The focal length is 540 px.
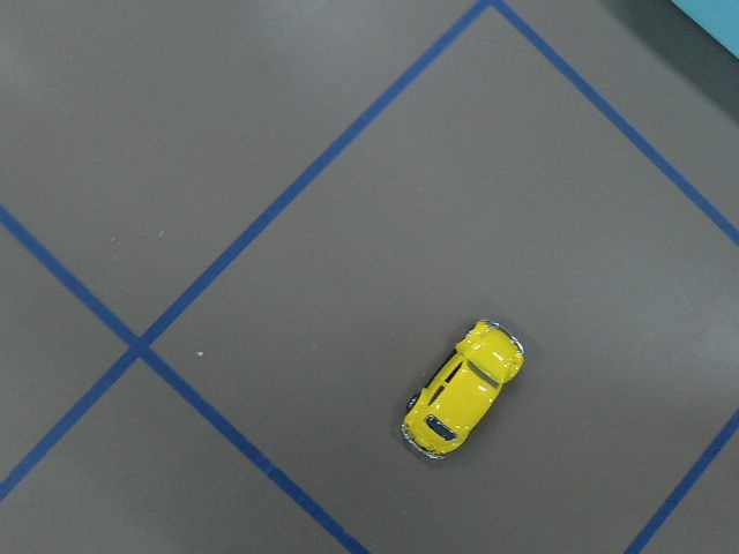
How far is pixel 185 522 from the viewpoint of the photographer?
41.0cm

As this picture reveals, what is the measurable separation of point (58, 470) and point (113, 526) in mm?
60

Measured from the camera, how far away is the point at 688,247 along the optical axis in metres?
0.450

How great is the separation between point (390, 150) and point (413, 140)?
0.021 meters

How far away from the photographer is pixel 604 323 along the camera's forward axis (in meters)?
0.441

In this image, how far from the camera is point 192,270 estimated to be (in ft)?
1.372

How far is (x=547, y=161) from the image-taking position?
0.445m

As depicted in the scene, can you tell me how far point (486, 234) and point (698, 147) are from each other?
7.88 inches

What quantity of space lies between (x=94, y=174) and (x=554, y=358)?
0.394 m

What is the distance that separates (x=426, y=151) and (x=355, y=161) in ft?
0.194

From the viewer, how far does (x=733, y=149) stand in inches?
18.00

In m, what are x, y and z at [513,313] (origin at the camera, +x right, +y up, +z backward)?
(0.117, -0.028, -0.436)

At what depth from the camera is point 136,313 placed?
0.414 m

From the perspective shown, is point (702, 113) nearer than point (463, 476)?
No

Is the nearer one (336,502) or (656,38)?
(336,502)

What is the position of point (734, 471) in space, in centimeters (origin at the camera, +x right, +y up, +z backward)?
(30.4, -16.0, -44.3)

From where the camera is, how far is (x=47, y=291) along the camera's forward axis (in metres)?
0.410

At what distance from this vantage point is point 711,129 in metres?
0.457

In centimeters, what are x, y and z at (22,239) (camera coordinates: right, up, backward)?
(-26.7, 3.1, -41.1)

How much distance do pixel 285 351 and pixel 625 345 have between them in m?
0.277

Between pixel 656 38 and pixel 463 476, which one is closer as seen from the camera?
pixel 463 476
